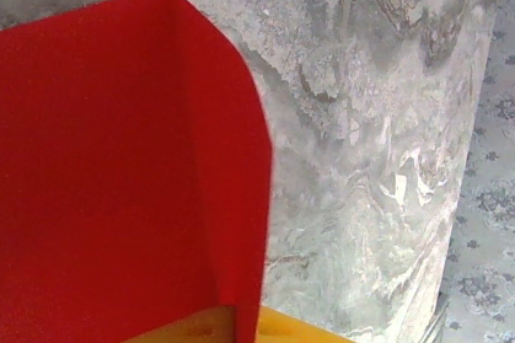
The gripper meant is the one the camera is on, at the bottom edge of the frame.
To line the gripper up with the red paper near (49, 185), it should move 4.0 cm left and 2.0 cm up.
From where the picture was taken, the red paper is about 10.4 cm away.
